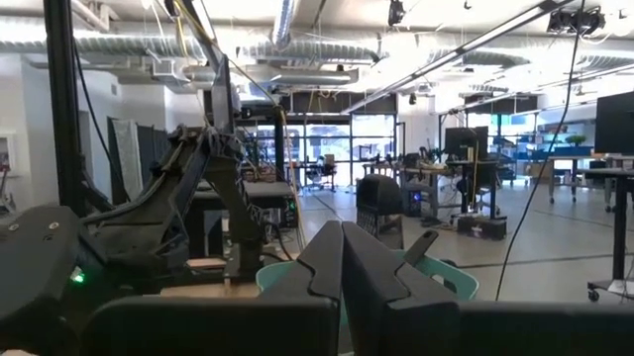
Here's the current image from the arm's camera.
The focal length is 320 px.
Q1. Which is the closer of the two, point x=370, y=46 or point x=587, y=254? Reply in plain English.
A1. Point x=587, y=254, it seems.

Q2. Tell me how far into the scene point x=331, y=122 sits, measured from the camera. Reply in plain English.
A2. It's 5.44 meters away.

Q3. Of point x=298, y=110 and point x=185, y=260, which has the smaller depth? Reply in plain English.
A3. I'd say point x=185, y=260.

